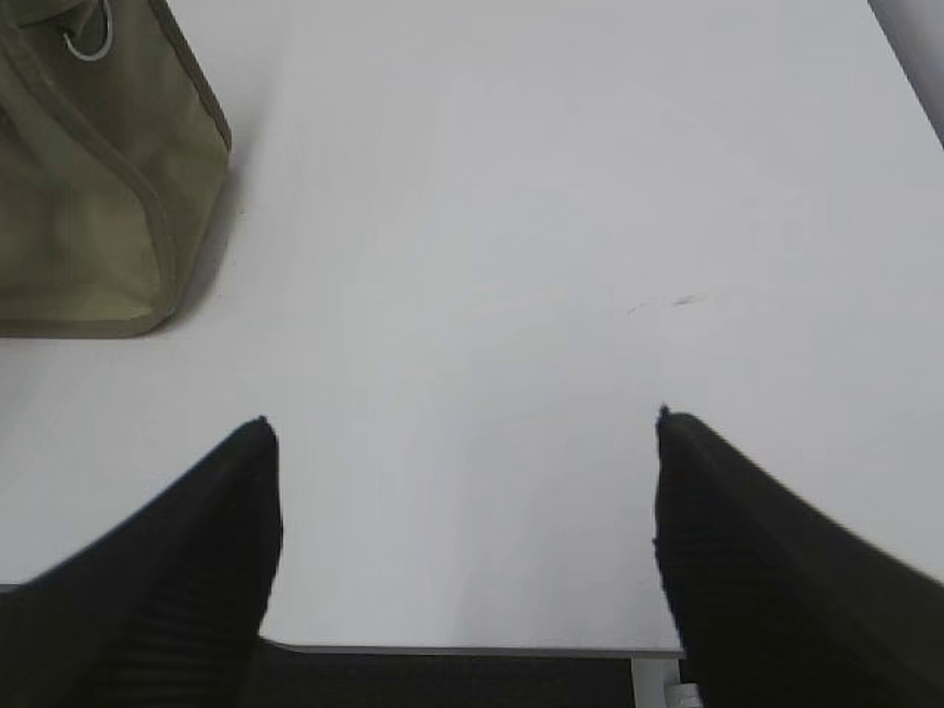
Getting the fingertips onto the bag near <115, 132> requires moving 16.5 cm left, 1.4 cm up and 26.4 cm forward.
